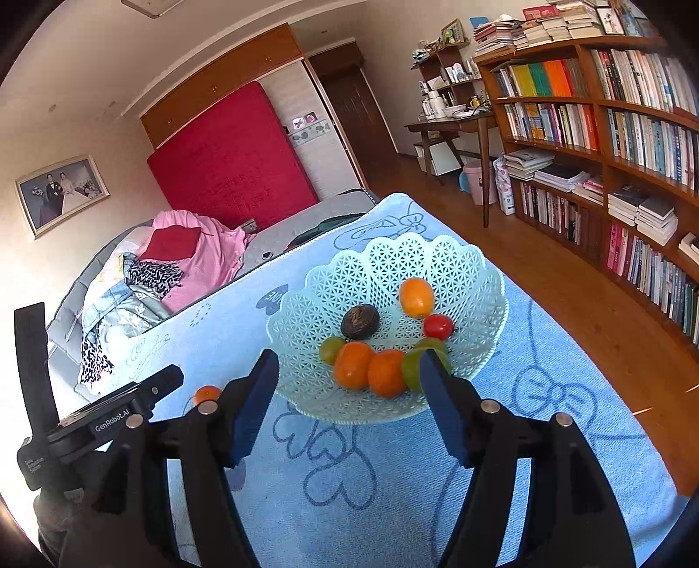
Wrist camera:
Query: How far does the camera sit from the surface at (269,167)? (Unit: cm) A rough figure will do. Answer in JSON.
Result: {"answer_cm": 276}
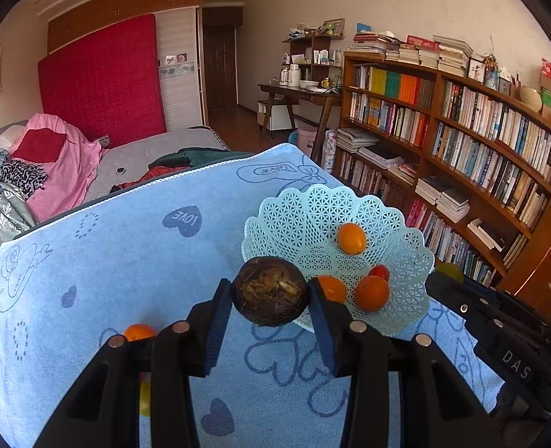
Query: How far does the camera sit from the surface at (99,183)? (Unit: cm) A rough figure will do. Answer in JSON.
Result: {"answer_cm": 112}
